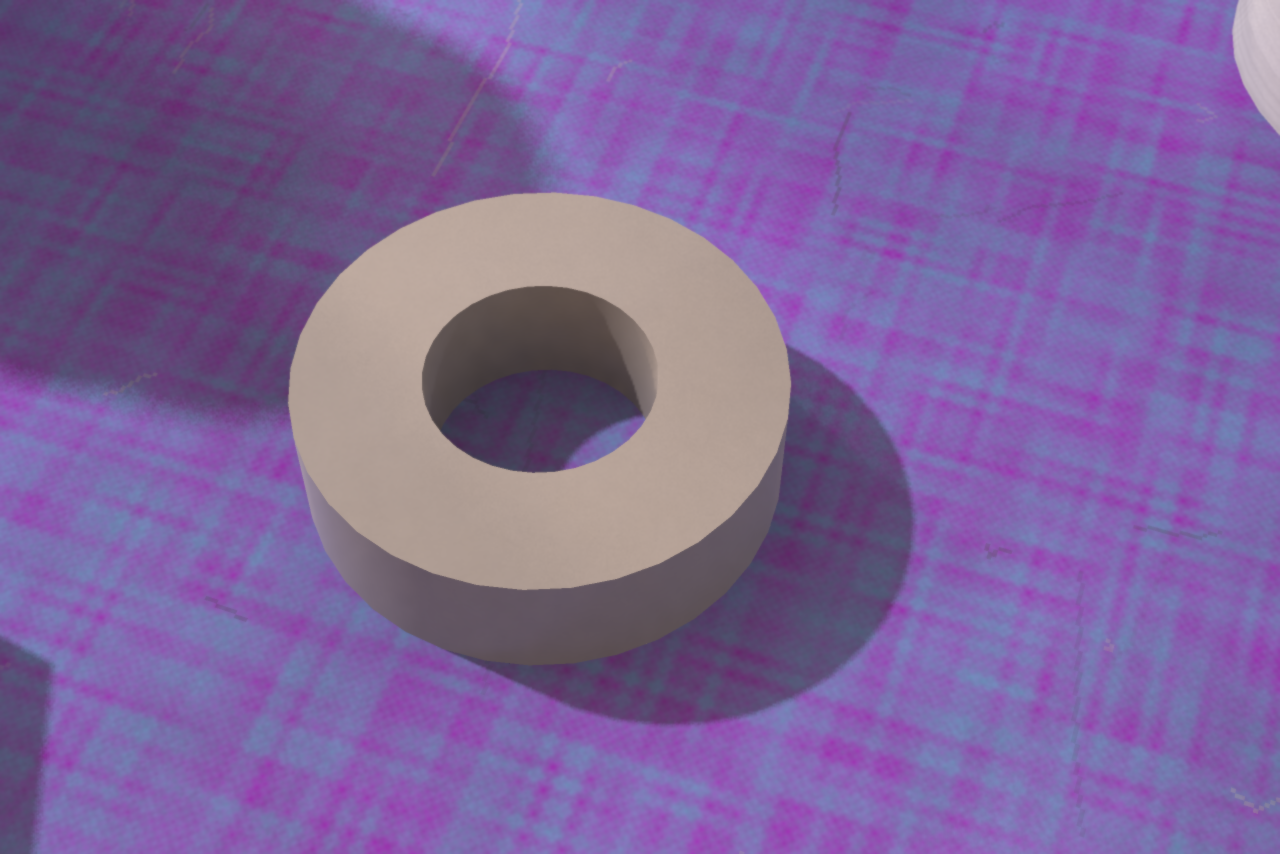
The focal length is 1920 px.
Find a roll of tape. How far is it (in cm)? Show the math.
Pixel: (542, 533)
Edges: (288, 404), (783, 451)
Apparent size = sqrt((783 - 288)^2 + (451 - 404)^2) = 497 px
Physical size ≈ 6.6 cm
Distance = focal length * physical size / apparent size = 1920 * 6.6 / 497 = 25.5 cm
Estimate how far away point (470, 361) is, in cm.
27.6
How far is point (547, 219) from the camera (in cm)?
27.7
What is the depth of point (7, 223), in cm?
30.1
